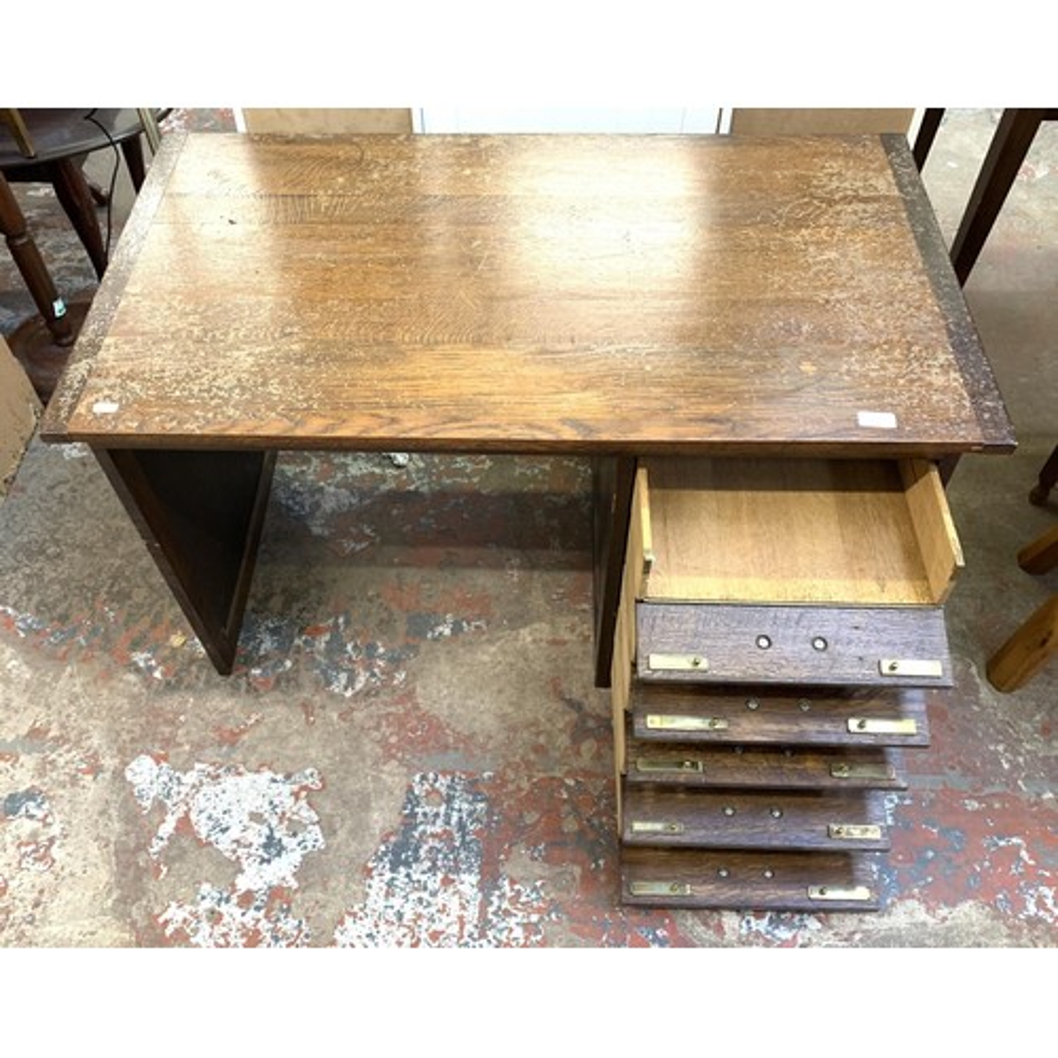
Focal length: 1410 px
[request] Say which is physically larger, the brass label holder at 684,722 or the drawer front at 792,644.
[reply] drawer front
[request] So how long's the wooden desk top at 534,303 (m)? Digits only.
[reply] 1.13
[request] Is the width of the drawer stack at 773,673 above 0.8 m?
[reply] No
